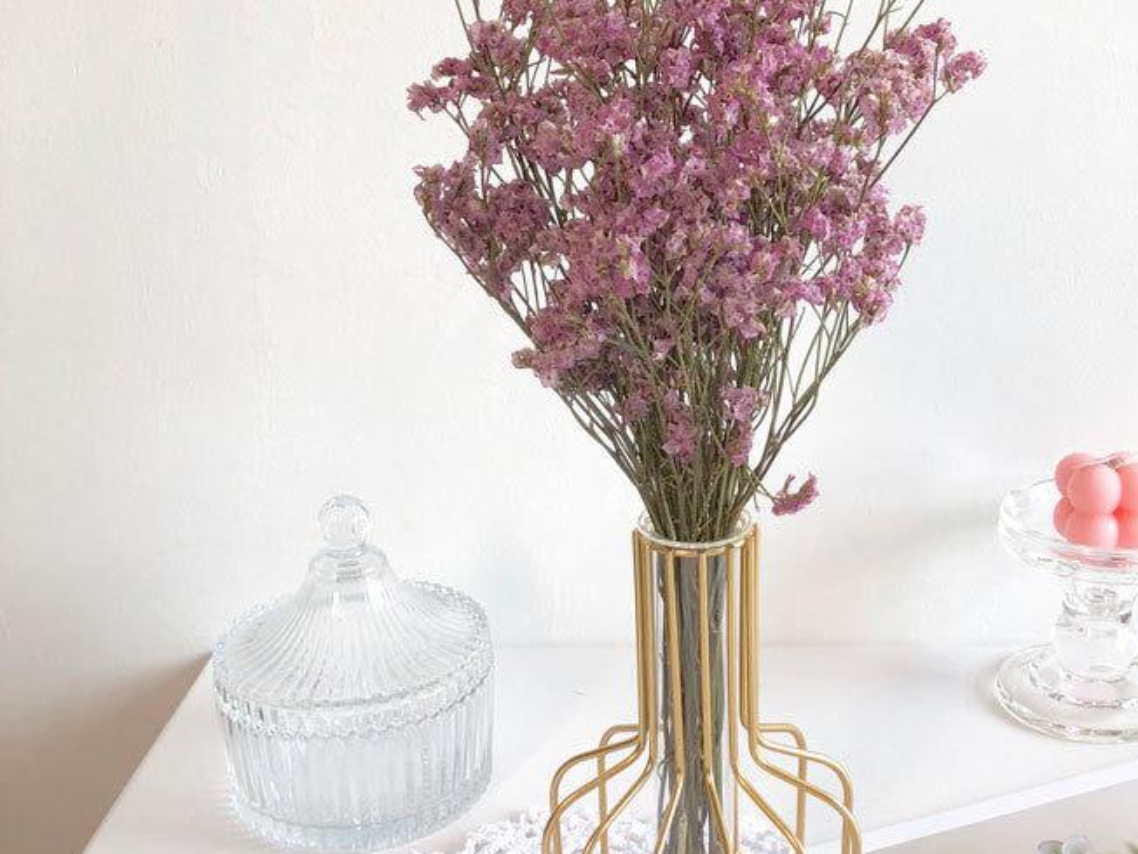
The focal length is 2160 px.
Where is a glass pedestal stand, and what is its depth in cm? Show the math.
Location: (1095, 627)
Edges: (1053, 484), (1091, 743)
Size in pixels = √((1091 − 1053)² + (743 − 484)²) = 262 px
Physical size ≈ 11.6 cm
Distance = focal length × physical size / size in pixels = 2160 × 11.6 / 262 = 95.6 cm
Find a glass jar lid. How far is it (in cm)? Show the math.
Location: (353, 636)
Edges: (213, 650), (486, 626)
Size in pixels = √((486 − 213)² + (650 − 626)²) = 274 px
Physical size ≈ 11.2 cm
Distance = focal length × physical size / size in pixels = 2160 × 11.2 / 274 = 88.3 cm
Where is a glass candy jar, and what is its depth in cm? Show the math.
Location: (356, 699)
Edges: (339, 849), (367, 507)
Size in pixels = √((367 − 339)² + (849 − 507)²) = 343 px
Physical size ≈ 13.8 cm
Distance = focal length × physical size / size in pixels = 2160 × 13.8 / 343 = 86.9 cm
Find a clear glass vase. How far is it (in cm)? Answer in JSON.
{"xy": [700, 832], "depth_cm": 76.4}
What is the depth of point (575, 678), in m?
0.991
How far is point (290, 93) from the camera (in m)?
0.935
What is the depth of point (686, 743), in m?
0.743
